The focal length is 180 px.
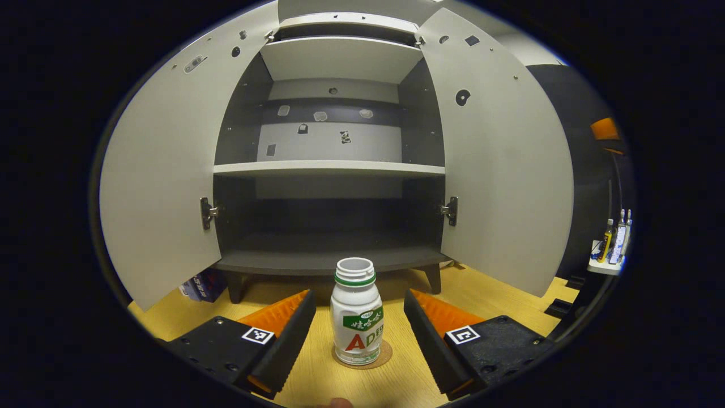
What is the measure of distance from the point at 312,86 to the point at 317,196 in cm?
47.5

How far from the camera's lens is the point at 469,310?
282 mm

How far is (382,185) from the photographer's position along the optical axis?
1.891ft

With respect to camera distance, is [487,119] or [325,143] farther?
[325,143]

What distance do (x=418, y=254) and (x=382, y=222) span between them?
0.831 ft

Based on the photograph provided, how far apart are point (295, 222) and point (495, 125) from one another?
0.569 metres

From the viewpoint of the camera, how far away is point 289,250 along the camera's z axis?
378 millimetres

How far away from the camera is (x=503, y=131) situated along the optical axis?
18.0 centimetres

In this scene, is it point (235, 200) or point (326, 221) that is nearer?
point (235, 200)

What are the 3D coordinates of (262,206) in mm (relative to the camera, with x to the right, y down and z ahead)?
(-308, -1, 504)

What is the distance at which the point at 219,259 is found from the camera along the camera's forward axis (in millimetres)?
259

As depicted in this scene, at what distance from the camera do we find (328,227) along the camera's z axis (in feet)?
1.835

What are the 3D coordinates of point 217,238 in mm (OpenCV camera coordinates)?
(-291, 72, 276)

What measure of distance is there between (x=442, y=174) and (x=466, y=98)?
187 millimetres

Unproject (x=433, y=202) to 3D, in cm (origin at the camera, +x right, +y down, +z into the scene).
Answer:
(16.7, -1.1, 39.7)

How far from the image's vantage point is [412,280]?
0.448 m

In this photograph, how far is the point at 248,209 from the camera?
451mm

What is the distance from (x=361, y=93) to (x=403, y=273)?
2.353 feet

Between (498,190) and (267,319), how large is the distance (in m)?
0.314

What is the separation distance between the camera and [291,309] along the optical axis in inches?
4.29

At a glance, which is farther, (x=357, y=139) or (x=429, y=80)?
(x=357, y=139)

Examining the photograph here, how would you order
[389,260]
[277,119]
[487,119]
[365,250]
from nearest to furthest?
1. [487,119]
2. [389,260]
3. [365,250]
4. [277,119]

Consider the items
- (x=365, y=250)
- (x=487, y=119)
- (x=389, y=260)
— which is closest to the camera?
(x=487, y=119)
